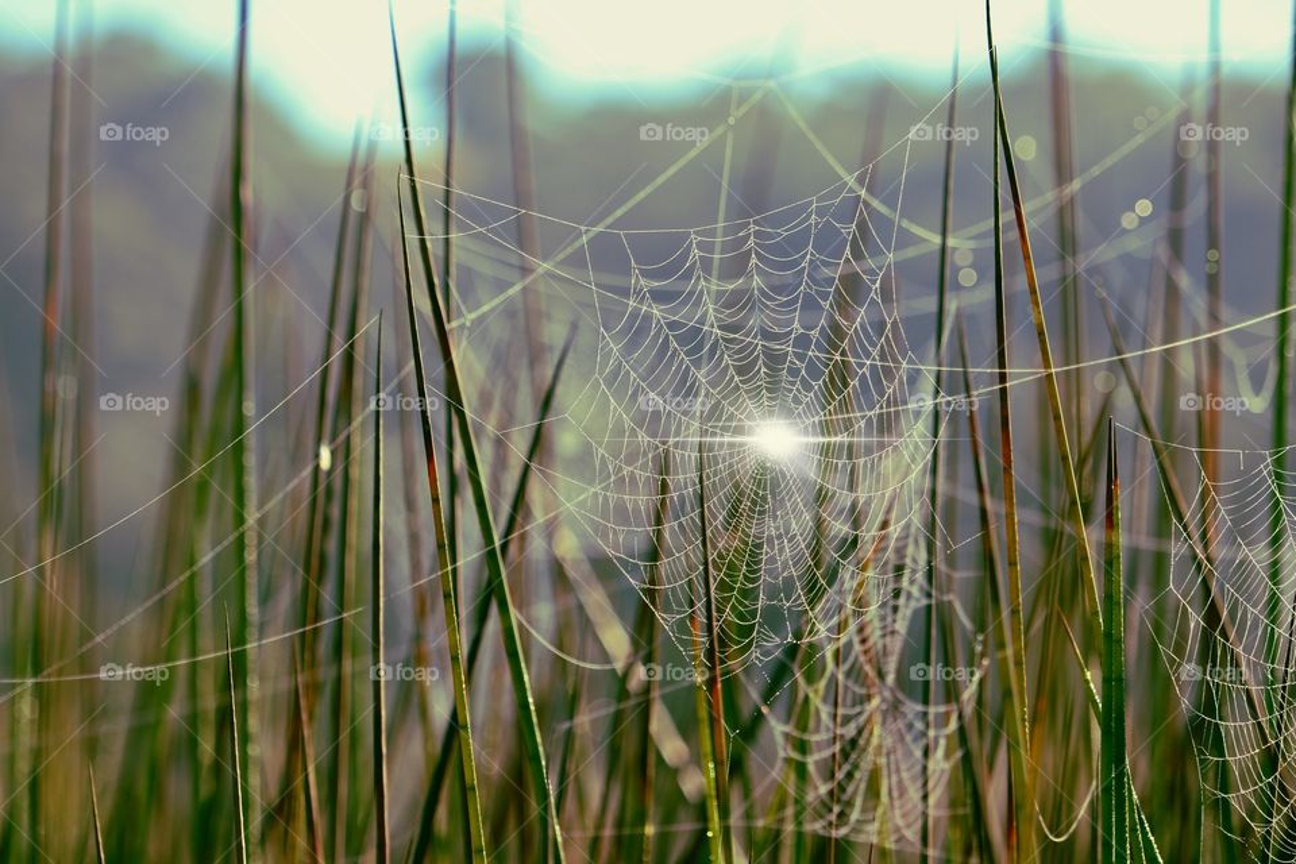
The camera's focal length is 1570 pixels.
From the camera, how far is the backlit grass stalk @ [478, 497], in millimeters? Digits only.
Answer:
792
